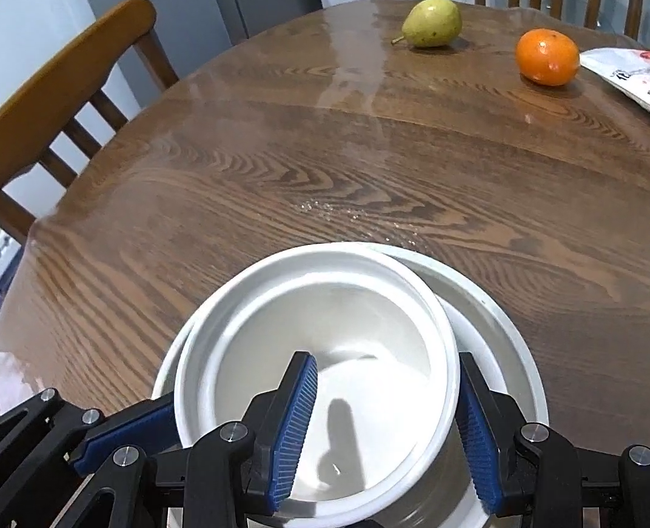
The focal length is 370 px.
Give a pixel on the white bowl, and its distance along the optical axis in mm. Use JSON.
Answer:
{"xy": [325, 336], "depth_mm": 135}

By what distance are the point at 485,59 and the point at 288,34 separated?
10.76 inches

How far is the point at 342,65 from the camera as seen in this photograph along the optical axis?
35.4cm

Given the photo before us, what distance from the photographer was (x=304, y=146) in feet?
0.932

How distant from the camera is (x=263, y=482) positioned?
2.69 inches

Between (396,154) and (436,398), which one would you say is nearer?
(436,398)

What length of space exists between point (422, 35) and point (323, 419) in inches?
14.13

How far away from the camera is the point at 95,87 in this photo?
0.443 metres

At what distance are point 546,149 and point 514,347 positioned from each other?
18.3 centimetres

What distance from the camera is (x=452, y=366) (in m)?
0.086

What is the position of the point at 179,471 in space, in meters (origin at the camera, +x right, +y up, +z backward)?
(-0.035, -0.047, -0.072)

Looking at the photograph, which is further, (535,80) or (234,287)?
(535,80)

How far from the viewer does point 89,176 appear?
1.189 feet

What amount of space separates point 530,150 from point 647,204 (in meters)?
0.096

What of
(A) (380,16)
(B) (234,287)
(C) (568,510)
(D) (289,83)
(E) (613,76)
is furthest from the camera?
(A) (380,16)

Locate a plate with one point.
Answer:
[513,336]

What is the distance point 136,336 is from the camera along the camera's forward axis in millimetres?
221

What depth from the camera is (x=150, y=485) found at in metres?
0.067

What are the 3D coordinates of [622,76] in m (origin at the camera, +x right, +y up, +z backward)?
(0.269, 0.181, -0.234)
